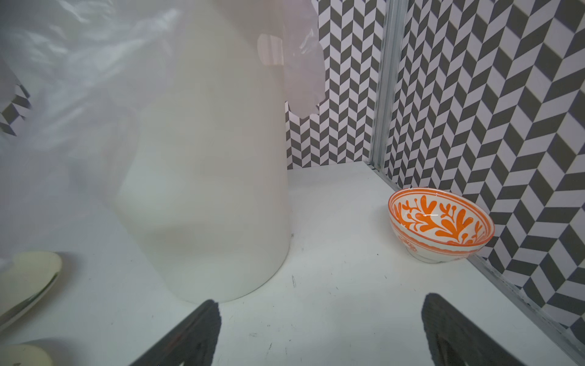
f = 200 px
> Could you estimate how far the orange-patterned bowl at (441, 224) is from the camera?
Its depth is about 294 millimetres.
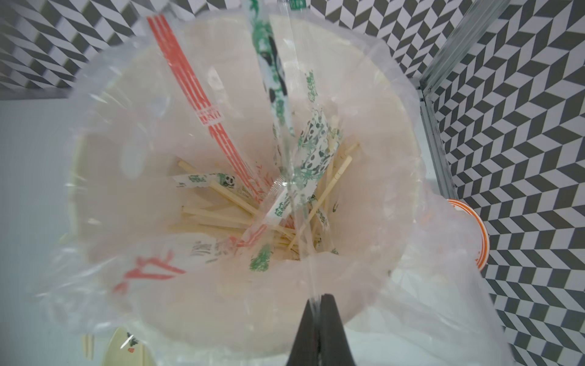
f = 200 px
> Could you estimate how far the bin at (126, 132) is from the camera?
Its depth is about 135 millimetres.
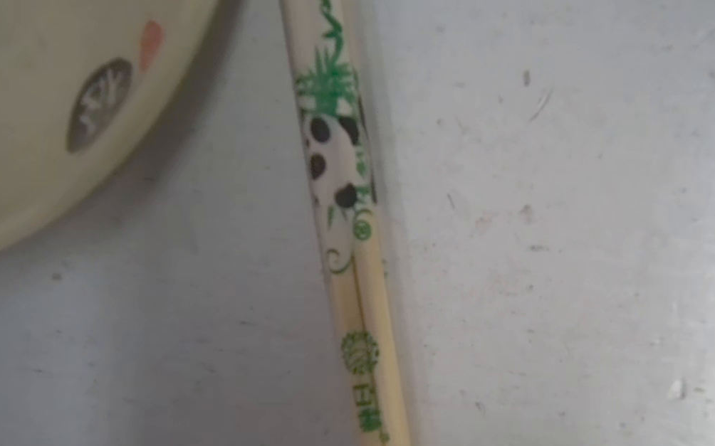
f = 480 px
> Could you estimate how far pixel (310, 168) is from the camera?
Its depth is about 94 millimetres.
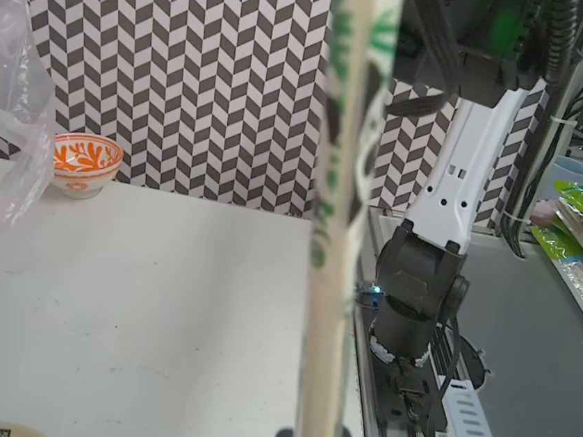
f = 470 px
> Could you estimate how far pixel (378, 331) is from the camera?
Its depth is about 501 millimetres.
